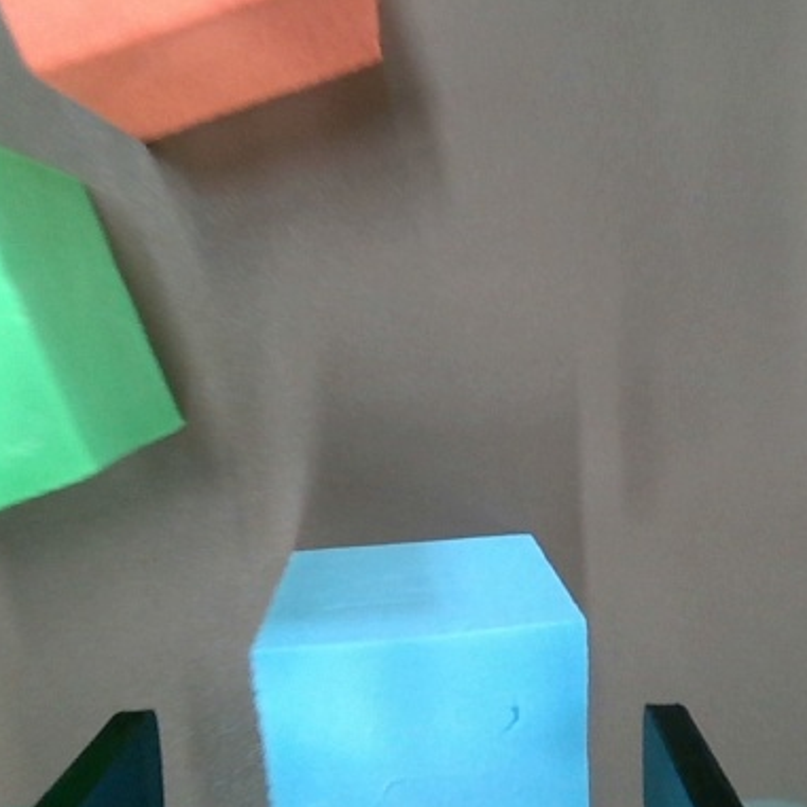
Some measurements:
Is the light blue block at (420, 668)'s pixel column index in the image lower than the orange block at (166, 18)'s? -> no
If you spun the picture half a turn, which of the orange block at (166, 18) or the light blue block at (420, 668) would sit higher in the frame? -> the light blue block
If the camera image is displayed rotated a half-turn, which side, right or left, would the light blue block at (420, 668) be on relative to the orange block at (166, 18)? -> left
